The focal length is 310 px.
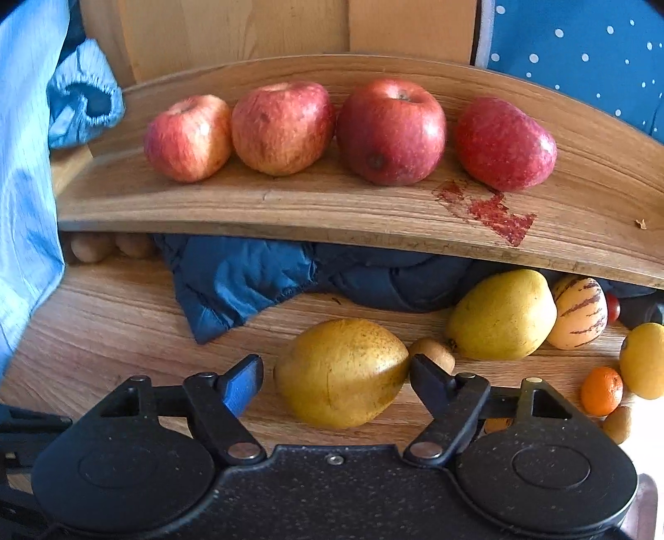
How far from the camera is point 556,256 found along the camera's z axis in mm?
147

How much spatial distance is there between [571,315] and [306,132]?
0.637 ft

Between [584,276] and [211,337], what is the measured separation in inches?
9.86

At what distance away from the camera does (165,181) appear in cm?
19.9

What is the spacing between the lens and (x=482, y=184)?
182 mm

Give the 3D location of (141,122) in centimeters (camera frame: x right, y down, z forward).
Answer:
(-18.0, -15.2, 21.7)

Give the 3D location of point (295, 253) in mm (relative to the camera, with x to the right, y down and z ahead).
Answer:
(-24, -19, 182)

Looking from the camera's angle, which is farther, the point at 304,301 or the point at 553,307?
the point at 304,301

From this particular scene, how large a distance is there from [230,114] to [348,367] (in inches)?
6.71

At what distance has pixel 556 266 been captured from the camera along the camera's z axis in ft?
0.498

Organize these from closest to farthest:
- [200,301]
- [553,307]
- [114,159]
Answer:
[553,307] → [200,301] → [114,159]

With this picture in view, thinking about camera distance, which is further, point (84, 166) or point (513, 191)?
point (84, 166)

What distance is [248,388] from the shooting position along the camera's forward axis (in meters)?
0.108

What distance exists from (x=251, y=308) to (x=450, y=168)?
0.539 feet

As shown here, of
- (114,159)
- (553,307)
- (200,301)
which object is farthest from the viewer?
(114,159)

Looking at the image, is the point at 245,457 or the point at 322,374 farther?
the point at 322,374

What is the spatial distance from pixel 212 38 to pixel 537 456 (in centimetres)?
30.7

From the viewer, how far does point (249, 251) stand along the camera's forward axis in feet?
0.586

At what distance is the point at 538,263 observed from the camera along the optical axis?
15.3cm

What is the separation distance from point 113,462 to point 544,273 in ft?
0.717

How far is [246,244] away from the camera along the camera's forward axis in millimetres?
178

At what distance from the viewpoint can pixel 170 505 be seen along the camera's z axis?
0.119ft

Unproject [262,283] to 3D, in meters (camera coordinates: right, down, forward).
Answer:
(-0.045, -0.002, 0.188)
